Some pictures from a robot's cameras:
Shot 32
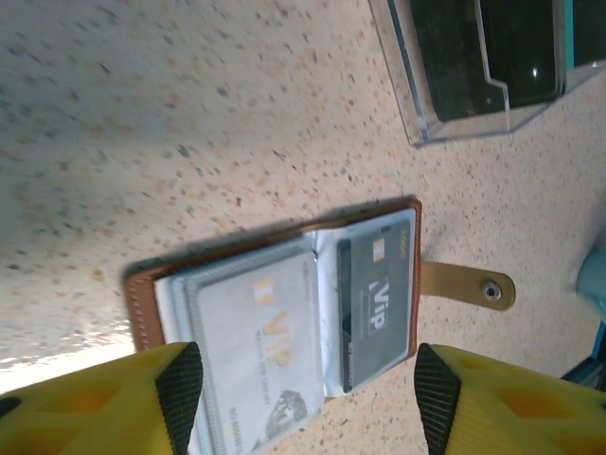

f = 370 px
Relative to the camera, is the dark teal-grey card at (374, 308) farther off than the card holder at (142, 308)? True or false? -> true
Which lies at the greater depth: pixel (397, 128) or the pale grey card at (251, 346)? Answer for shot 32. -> pixel (397, 128)
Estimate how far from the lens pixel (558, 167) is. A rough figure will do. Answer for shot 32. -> 0.32 m
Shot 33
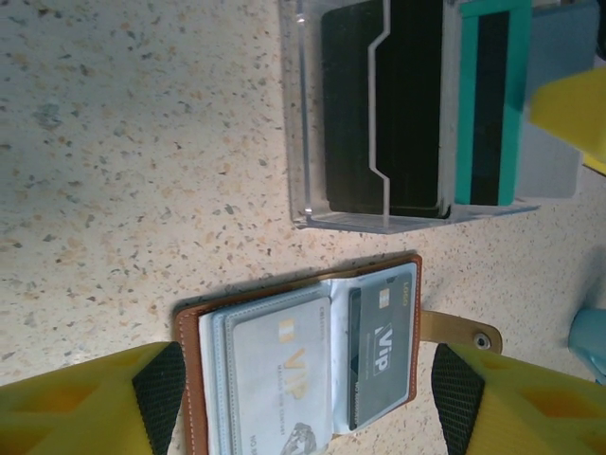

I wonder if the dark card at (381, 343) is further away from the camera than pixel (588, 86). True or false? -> true
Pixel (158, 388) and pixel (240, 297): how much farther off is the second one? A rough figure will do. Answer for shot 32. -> 0.08 m
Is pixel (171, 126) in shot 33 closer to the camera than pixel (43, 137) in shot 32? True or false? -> false
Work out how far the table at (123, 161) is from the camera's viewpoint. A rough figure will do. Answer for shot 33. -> 0.14 m
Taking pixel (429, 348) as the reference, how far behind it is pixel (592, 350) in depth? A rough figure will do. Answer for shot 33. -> 0.14 m
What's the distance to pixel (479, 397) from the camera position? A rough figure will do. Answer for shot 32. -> 0.06 m
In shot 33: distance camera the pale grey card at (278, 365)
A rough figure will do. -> 0.17 m
